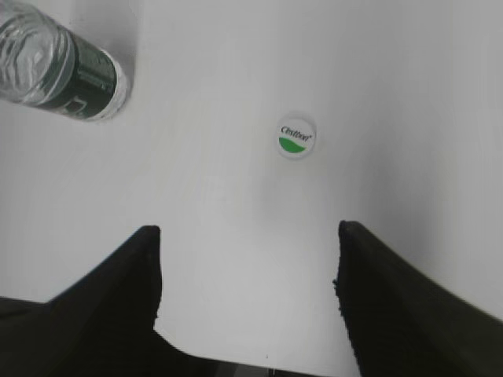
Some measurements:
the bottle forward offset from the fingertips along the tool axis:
12.9 cm
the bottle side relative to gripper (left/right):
left
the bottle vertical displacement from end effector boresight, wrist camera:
up by 3.4 cm
